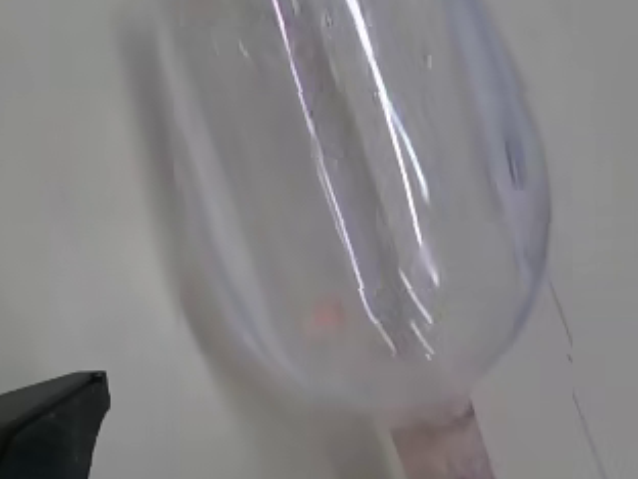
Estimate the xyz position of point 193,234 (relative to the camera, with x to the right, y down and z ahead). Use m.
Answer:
(-0.025, -0.001, 0.159)

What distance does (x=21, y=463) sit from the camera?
7.2 cm

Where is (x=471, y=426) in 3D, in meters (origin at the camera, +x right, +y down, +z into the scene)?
(0.027, 0.034, 0.142)

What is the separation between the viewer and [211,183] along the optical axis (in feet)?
0.543

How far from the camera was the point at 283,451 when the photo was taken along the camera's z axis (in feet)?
0.526

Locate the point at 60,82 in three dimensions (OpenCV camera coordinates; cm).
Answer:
(-4.7, -2.8, 14.9)

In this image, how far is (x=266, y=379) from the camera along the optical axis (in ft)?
0.531

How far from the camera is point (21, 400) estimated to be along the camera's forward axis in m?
0.083

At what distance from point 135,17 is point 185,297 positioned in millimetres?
57

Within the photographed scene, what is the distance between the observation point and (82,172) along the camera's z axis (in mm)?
147

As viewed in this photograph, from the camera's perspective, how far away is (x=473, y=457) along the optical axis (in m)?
0.140

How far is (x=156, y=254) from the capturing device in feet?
0.500

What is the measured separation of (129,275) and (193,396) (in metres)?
0.025

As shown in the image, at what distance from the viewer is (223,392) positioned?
154mm
